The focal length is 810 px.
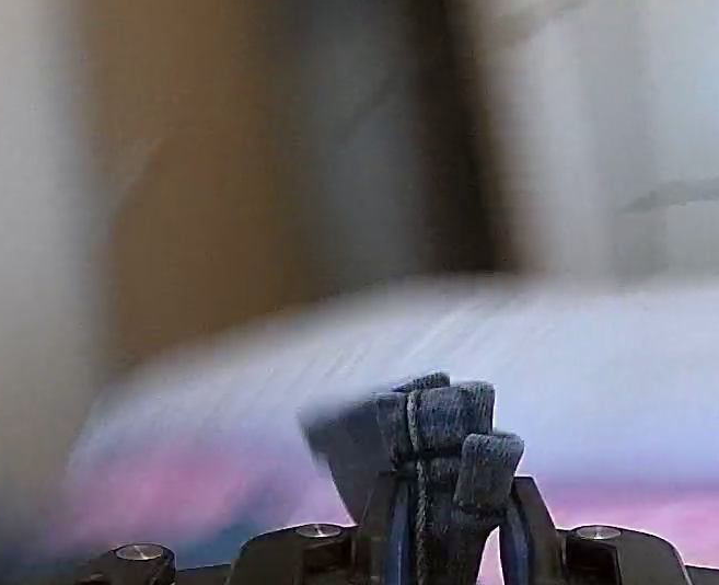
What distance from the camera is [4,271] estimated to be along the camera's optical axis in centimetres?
154.2

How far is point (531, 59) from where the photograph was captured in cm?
180.9

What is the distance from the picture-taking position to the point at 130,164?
1723mm

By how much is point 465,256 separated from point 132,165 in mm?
975

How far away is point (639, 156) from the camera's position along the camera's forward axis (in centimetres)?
174.6

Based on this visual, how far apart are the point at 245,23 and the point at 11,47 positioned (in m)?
0.669

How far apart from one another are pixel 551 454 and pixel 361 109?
5.830 ft

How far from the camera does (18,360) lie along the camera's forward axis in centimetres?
157.3

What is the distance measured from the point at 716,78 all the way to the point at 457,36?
785 mm

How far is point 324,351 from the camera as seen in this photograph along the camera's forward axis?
86.7cm

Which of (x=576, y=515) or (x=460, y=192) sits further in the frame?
(x=460, y=192)

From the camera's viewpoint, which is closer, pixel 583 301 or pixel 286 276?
pixel 583 301

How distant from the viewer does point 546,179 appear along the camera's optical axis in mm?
1846

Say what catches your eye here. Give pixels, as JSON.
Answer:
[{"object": "bunched denim hem", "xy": [449, 452]}]

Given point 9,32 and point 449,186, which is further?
point 449,186

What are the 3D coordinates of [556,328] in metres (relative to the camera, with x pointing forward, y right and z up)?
(0.787, 0.196, -0.036)

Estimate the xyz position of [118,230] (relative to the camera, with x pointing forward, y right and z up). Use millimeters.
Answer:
(1714, -531, 133)

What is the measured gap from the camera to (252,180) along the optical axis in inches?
80.09
